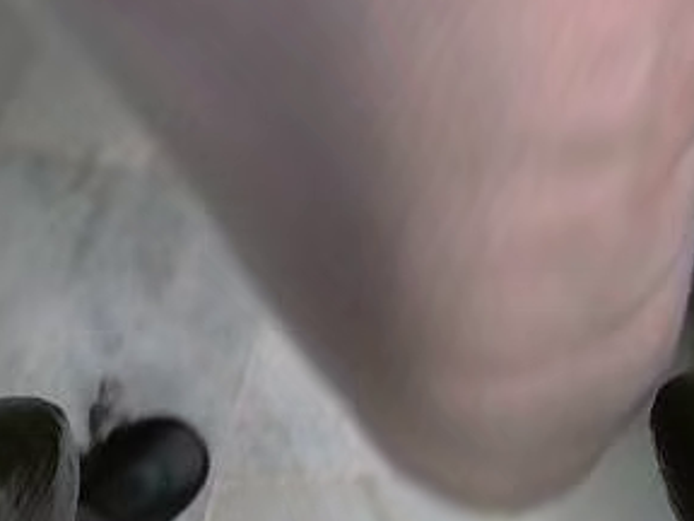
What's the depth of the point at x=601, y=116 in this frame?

8.5 centimetres or so.

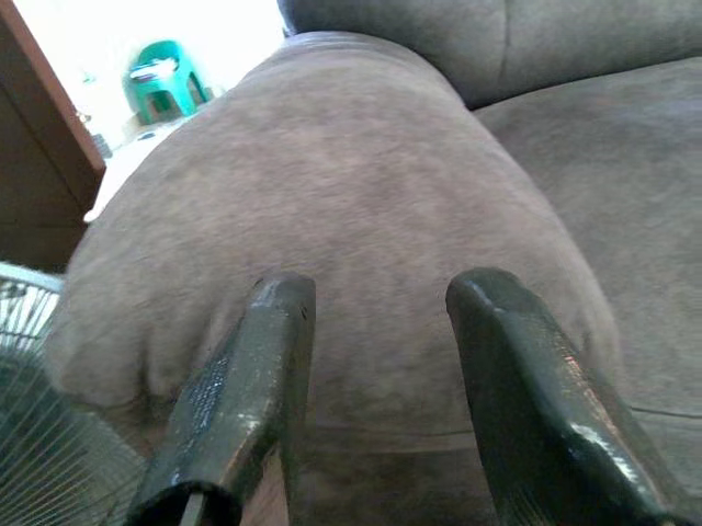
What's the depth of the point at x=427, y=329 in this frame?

16.2 centimetres or so.

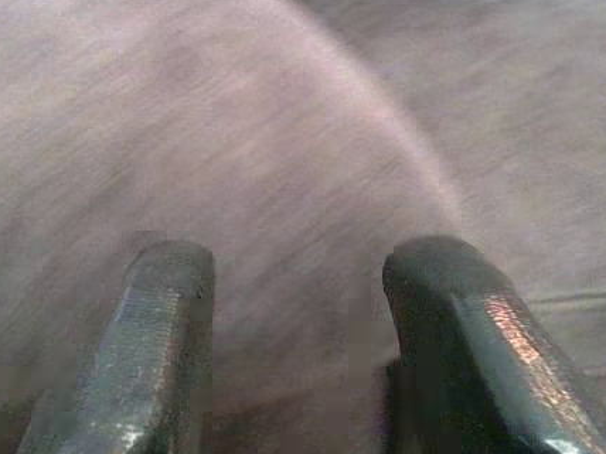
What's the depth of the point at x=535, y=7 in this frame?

40.6 centimetres or so.

